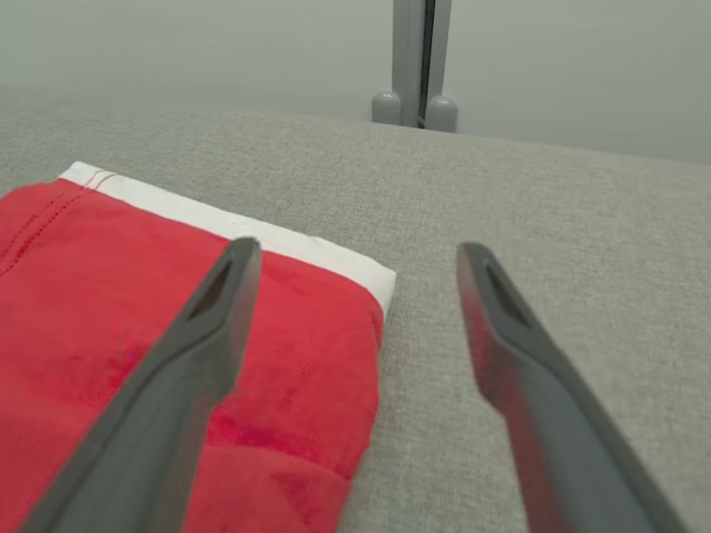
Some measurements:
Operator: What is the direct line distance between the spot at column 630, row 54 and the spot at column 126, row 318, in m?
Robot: 0.559
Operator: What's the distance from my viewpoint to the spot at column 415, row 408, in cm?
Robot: 19.2
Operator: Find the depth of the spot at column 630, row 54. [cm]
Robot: 50.6
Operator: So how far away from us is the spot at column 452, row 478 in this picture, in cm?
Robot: 17.5
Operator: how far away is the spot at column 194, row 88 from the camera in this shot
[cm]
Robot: 69.5
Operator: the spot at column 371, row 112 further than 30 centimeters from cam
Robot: yes
